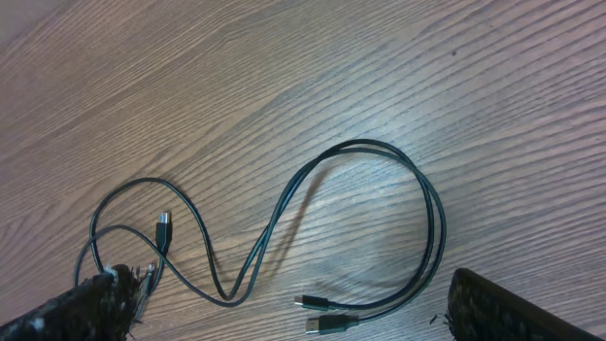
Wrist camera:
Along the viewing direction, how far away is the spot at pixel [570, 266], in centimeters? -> I'd say 25.9cm.
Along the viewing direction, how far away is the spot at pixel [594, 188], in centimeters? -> I'd say 25.9cm.
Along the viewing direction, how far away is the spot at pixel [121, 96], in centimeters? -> I'd say 38.6cm.
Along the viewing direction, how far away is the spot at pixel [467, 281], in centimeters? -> I'd say 8.8cm.
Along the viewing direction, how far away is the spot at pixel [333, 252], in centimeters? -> I'd say 30.8cm.
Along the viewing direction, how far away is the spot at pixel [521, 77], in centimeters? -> I'd say 27.7cm.
